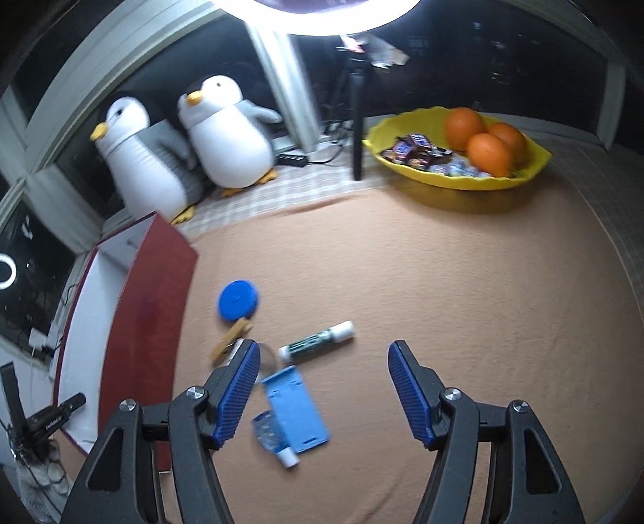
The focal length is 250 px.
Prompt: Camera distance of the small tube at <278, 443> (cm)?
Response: Roughly 18.3 centimeters

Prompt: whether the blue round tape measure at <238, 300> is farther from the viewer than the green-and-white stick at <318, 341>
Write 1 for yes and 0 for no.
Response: 1

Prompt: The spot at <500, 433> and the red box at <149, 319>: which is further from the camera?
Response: The red box at <149, 319>

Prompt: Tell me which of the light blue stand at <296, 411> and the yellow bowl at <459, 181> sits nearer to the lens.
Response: The light blue stand

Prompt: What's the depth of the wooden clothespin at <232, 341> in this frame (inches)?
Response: Roughly 9.7 inches

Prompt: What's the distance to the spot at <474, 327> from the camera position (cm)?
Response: Roughly 20.4 centimeters

